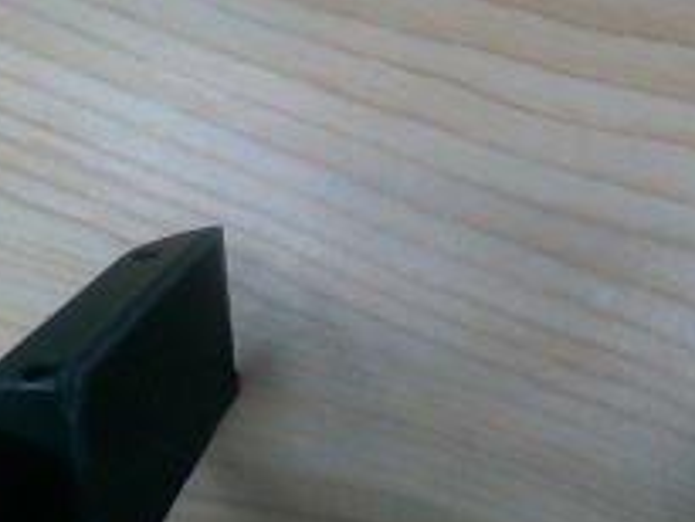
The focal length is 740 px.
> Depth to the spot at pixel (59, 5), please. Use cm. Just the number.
14.3
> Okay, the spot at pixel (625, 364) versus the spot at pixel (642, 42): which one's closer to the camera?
spot at pixel (625, 364)
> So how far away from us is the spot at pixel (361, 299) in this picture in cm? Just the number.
11.0
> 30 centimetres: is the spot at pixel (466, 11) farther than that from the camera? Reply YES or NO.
NO.
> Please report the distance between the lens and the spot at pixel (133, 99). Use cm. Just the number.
13.1
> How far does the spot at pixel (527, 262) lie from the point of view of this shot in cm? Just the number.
10.9
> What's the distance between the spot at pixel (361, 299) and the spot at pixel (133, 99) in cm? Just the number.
5.5
